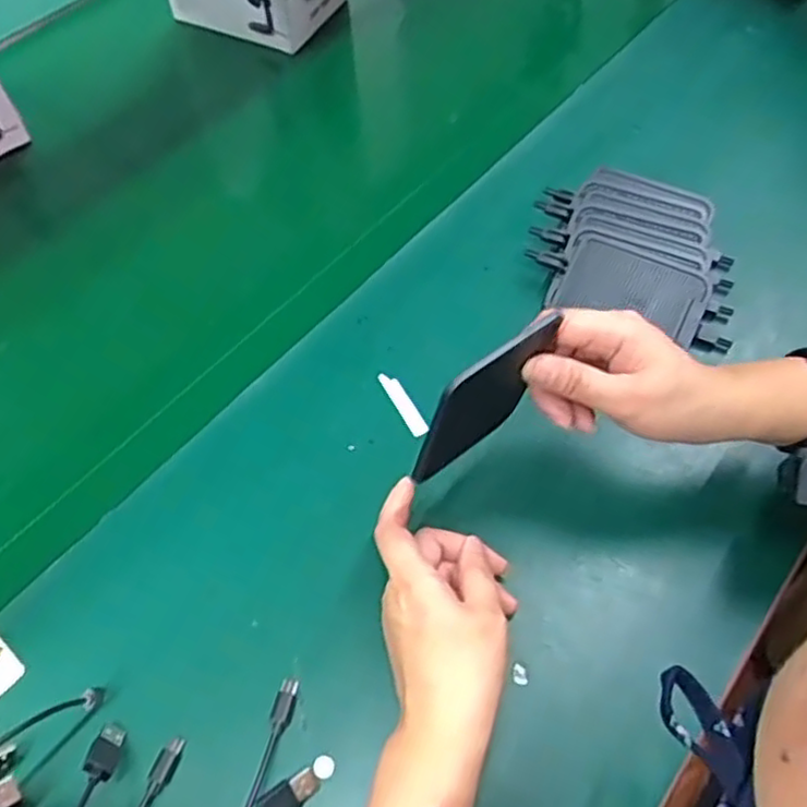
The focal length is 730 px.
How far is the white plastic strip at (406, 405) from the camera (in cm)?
50.4
